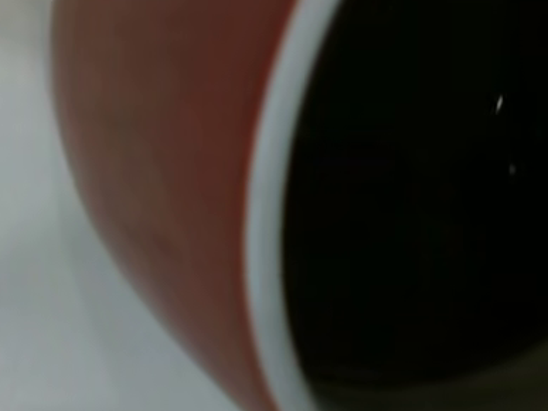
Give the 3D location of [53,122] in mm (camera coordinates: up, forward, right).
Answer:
(14, 146, -38)

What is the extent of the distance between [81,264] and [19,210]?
0.051 feet

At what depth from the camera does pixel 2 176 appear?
0.146 metres

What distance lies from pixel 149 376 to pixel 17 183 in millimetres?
48

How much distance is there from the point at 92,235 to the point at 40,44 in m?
0.035

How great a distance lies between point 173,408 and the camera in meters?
0.173

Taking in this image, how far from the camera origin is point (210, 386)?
0.573 ft

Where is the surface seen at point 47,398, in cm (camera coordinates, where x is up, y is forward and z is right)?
(-3.7, 16.3, -4.4)

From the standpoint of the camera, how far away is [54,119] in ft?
0.476

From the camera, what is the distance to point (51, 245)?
153mm

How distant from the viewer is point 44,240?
0.152 metres

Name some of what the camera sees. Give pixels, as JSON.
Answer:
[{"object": "cup", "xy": [172, 194]}]

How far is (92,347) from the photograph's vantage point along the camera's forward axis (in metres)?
0.163

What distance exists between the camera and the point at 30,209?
14.9cm
